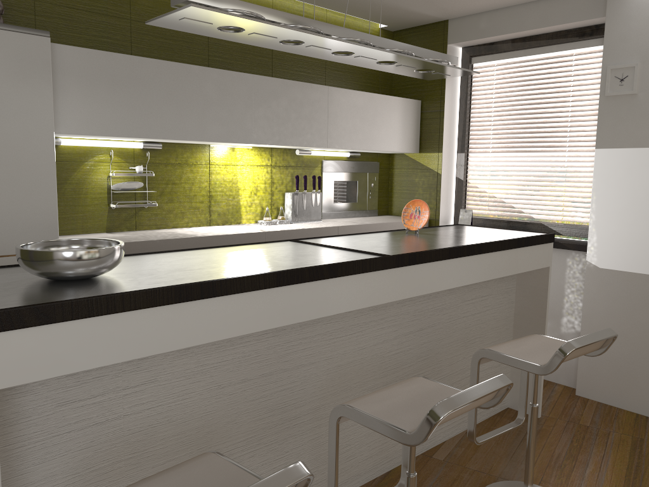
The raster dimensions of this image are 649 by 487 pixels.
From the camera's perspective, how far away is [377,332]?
8.60ft

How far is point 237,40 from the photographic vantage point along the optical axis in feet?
7.40

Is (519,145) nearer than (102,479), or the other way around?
(102,479)

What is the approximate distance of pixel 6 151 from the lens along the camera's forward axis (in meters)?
2.51

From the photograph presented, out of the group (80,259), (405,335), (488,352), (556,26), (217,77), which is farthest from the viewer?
(556,26)

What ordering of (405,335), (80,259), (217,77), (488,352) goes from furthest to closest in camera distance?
(217,77) > (405,335) > (488,352) > (80,259)

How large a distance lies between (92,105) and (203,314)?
1680 mm

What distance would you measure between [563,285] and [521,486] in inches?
66.8

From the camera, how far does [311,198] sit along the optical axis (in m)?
4.20

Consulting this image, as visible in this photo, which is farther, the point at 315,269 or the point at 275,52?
the point at 275,52

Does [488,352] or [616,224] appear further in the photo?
[616,224]

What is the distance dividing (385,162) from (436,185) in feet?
1.80

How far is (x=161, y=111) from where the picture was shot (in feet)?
10.3

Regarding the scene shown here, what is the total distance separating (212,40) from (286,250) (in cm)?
192

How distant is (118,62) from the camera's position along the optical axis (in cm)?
294

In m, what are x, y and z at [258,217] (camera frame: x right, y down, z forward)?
(-0.48, -0.19, 4.07)

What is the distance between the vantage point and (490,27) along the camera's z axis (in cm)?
418

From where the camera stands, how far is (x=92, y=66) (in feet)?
9.36

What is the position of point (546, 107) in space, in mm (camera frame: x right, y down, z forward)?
(1623, -994, 4107)

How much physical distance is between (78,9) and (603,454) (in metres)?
3.73

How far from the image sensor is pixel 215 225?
12.6ft

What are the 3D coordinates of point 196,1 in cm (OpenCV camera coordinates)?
(-43, -82, 191)

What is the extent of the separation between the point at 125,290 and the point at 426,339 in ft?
5.68
